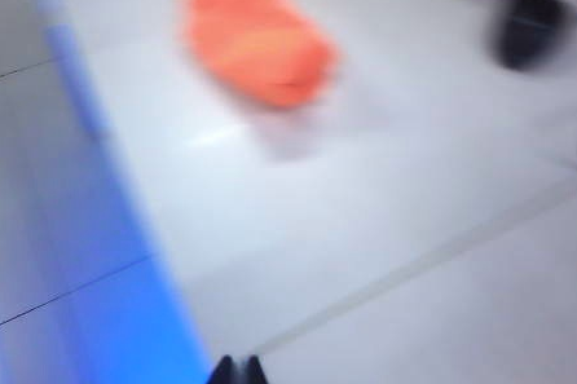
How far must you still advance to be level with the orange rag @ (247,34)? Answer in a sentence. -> For the fingertips to be even with the orange rag @ (247,34), the arm must advance 0.411 m.
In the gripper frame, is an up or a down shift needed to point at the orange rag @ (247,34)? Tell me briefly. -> It's down in the gripper's frame.
